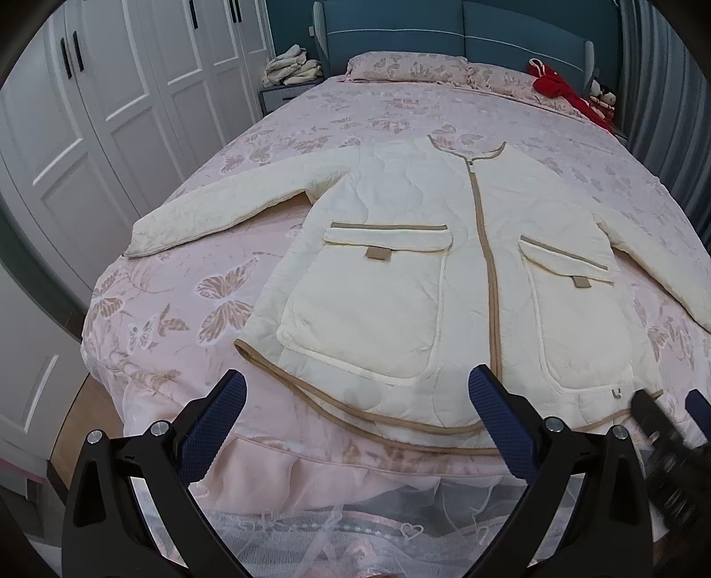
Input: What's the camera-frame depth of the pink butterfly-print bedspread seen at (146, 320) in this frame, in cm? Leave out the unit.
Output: 30.4
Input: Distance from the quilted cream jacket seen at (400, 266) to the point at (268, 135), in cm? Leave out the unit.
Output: 65.3
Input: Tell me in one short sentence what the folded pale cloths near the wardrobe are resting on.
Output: The pale cloths are on top of a bedside table.
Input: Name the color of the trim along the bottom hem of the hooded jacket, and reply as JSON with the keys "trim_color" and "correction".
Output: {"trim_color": "tan", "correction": "The jacket has no hood; it has a collarless round neckline."}
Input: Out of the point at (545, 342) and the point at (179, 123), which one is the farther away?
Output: point at (179, 123)
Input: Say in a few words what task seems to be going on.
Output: Folding a jacket on a bed
